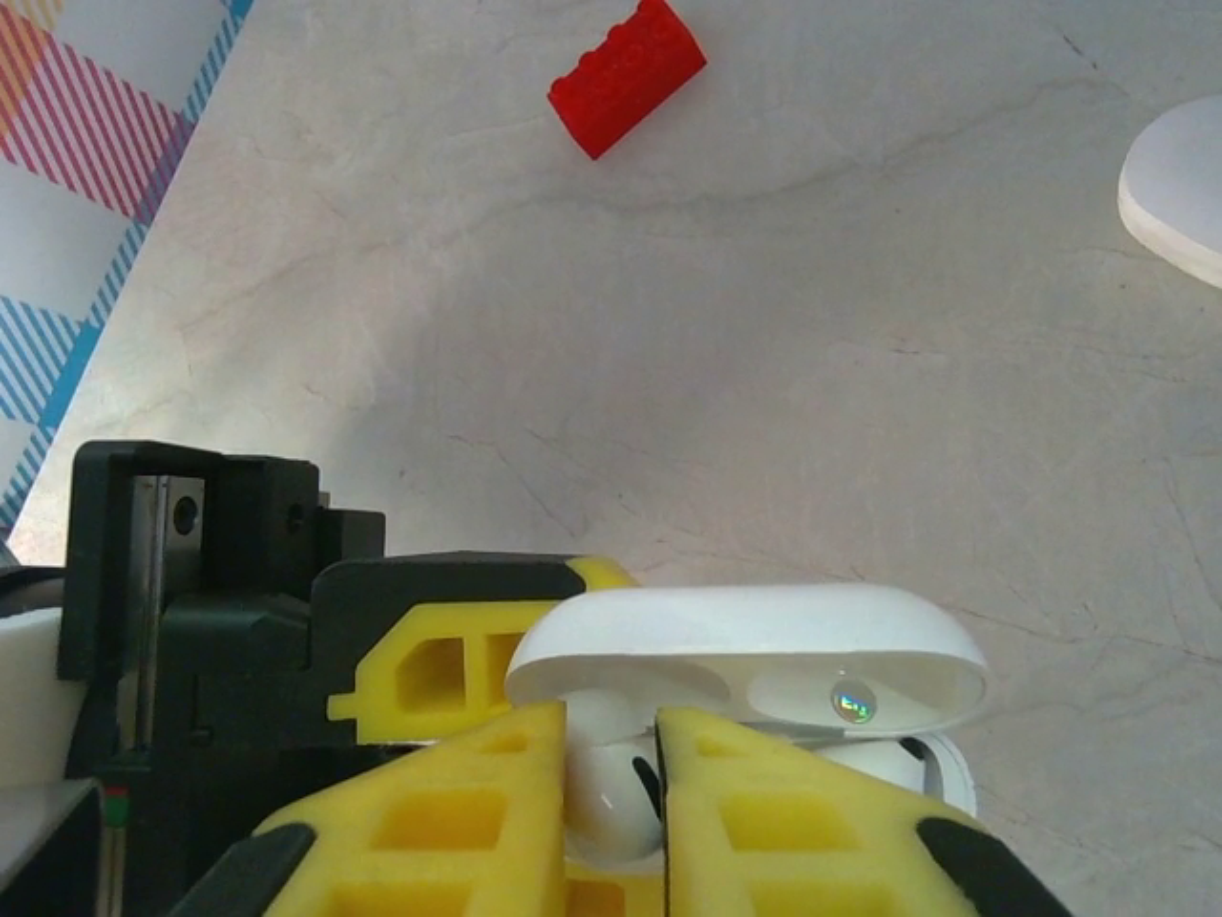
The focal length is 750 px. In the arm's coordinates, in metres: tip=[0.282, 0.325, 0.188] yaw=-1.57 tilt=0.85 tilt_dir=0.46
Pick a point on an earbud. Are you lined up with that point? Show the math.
Earbud: pixel (615, 799)
Going straight down, the gripper lands at: (635, 740)
Gap right in the picture ≈ -0.003 m
Gap up in the picture ≈ -0.008 m
Picture right, in the arm's axes = (cos(yaw), sin(yaw)) = (cos(-1.57), sin(-1.57)) = (0.001, -1.000)
Picture up, in the arm's axes = (-sin(yaw), cos(yaw)) = (1.000, 0.001)
Move = gap right × picture right + gap up × picture up = -0.003 × (0.001, -1.000) + (-0.008) × (1.000, 0.001) = (-0.008, 0.003) m
Goal = tip + move = (0.282, 0.325) + (-0.008, 0.003) = (0.274, 0.328) m
Length of the move = √((-0.008)² + 0.003²) = 0.009 m
Lined up (within 0.02 m)? 0.009 < 0.02, so yes
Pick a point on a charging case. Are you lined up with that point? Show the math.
Charging case: pixel (743, 652)
Going straight down, the gripper lands at: (635, 740)
Gap right in the picture ≈ 0.018 m
Gap up in the picture ≈ 0.011 m
Picture right, in the arm's axes = (cos(yaw), sin(yaw)) = (cos(-1.57), sin(-1.57)) = (0.001, -1.000)
Picture up, in the arm's axes = (-sin(yaw), cos(yaw)) = (1.000, 0.001)
Move = gap right × picture right + gap up × picture up = 0.018 × (0.001, -1.000) + 0.011 × (1.000, 0.001) = (0.011, -0.018) m
Goal = tip + move = (0.282, 0.325) + (0.011, -0.018) = (0.293, 0.307) m
Length of the move = √(0.011² + (-0.018)²) = 0.021 m
Lined up (within 0.02 m)? 0.021 ≥ 0.02, so no
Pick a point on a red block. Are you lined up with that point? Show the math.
Red block: pixel (627, 77)
Going straight down, the gripper lands at: (635, 740)
Gap right in the picture ≈ -0.064 m
Gap up in the picture ≈ 0.252 m
Picture right, in the arm's axes = (cos(yaw), sin(yaw)) = (cos(-1.57), sin(-1.57)) = (0.001, -1.000)
Picture up, in the arm's axes = (-sin(yaw), cos(yaw)) = (1.000, 0.001)
Move = gap right × picture right + gap up × picture up = -0.064 × (0.001, -1.000) + 0.252 × (1.000, 0.001) = (0.252, 0.064) m
Goal = tip + move = (0.282, 0.325) + (0.252, 0.064) = (0.534, 0.389) m
Length of the move = √(0.252² + 0.064²) = 0.260 m
Lined up (within 0.02 m)? 0.260 ≥ 0.02, so no
